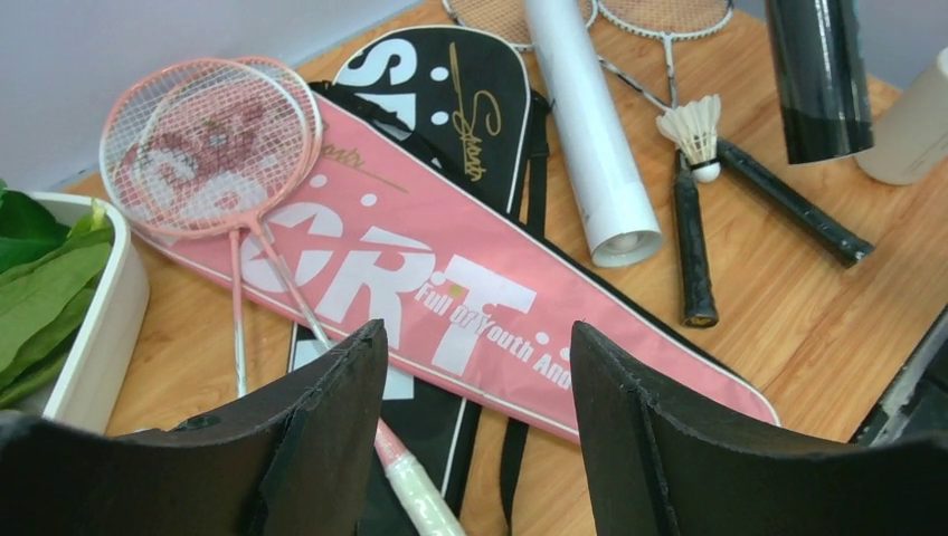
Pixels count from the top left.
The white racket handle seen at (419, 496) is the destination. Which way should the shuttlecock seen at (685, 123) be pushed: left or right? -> left
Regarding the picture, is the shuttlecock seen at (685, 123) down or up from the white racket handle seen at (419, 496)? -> up
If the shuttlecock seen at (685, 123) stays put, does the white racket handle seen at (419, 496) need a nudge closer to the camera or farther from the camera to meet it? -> farther
